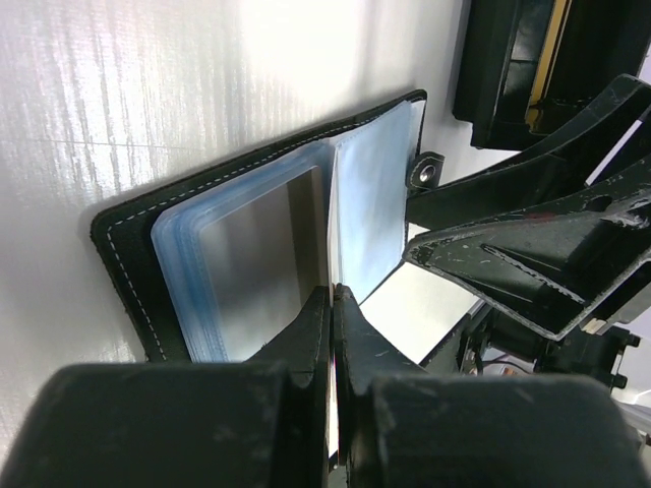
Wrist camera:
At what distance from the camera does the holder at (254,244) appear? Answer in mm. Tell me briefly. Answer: Around 132mm.
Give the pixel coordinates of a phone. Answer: I'd need a view that shows the phone, and this one doesn't.
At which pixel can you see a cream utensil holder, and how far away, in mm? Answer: I can't find the cream utensil holder in this picture.
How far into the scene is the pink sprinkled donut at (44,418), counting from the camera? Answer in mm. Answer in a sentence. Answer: I'd need a view that shows the pink sprinkled donut, and this one doesn't.
